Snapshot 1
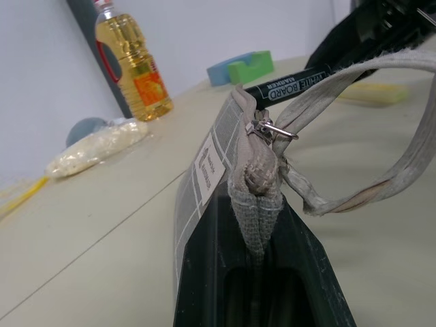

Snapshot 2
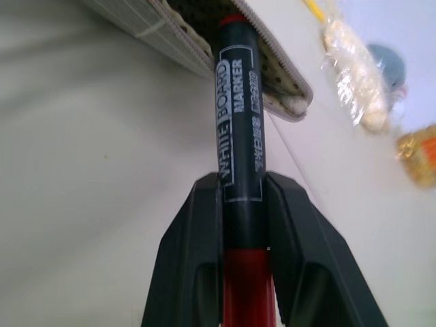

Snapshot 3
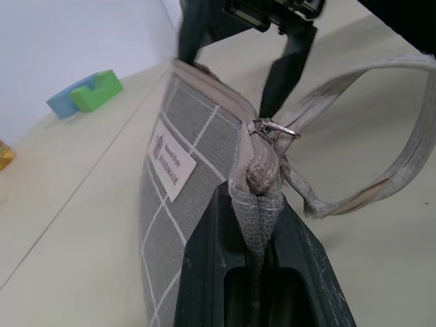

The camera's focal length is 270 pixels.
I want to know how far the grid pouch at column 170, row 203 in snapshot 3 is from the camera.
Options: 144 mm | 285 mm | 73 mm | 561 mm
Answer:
144 mm
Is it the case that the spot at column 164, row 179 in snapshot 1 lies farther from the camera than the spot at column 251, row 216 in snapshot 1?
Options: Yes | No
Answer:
Yes
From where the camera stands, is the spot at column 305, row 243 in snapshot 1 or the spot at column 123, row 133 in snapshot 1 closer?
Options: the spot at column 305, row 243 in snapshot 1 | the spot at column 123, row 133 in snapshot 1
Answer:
the spot at column 305, row 243 in snapshot 1
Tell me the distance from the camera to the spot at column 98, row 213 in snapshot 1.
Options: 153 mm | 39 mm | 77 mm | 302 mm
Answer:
302 mm
